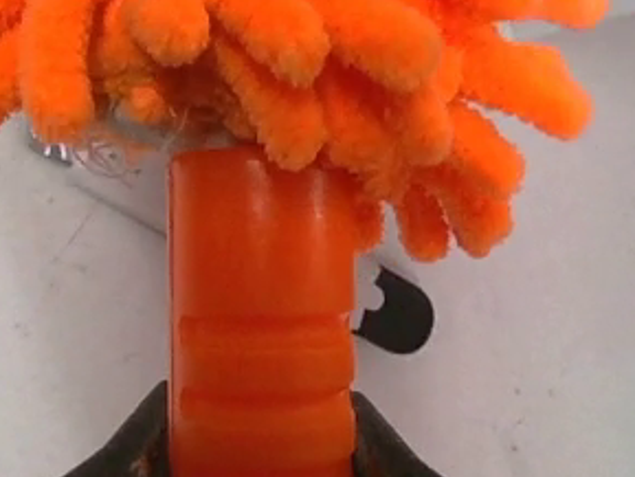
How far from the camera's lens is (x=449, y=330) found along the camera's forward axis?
362 millimetres

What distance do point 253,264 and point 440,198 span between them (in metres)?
0.03

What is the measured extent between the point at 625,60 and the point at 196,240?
37.0cm

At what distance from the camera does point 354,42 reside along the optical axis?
92 millimetres

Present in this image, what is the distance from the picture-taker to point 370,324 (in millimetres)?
318

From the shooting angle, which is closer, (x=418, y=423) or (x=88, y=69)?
(x=88, y=69)

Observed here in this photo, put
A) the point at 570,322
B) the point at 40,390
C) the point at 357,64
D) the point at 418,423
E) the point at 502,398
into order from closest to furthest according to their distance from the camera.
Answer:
the point at 357,64
the point at 40,390
the point at 418,423
the point at 502,398
the point at 570,322

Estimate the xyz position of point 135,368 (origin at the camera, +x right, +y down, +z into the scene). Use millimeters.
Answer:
(-60, 43, 282)

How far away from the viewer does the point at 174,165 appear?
0.11 meters

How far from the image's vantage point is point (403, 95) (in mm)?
97

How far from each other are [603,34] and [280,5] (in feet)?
1.20

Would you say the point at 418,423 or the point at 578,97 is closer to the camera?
the point at 578,97

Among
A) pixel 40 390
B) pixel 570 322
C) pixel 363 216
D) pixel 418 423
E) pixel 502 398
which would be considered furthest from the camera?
pixel 570 322

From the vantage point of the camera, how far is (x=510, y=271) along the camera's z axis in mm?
384

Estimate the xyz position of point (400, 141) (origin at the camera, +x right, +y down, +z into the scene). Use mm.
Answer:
(9, -11, 101)

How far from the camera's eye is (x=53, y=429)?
0.27 m

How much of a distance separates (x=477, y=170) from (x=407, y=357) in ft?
0.81

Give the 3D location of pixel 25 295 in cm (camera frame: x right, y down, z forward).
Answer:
(-9.0, 1.8, 26.2)

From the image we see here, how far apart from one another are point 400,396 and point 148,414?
0.23m

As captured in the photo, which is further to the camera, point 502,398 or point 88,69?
point 502,398

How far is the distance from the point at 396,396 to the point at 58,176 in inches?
6.26

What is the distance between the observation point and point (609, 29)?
1.386 feet

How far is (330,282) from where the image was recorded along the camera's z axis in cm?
10.9
